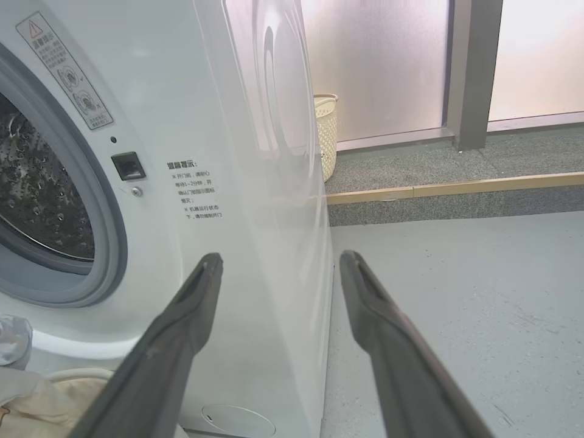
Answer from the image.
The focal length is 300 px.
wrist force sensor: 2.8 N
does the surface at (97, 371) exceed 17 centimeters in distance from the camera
yes
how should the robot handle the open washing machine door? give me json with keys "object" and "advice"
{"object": "washing machine door", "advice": "hold it by the rim and swing it gently on its hinge without forcing it"}
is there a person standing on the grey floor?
no, there's nobody on the floor.
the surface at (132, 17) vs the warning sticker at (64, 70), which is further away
the warning sticker at (64, 70)
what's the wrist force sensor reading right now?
the wrist force sensor reads 2.8 N.
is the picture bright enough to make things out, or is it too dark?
it's bright enough, with pale daylight-like light making most things easy to see.
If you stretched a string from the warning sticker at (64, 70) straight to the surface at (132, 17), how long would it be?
about 8.2 centimeters
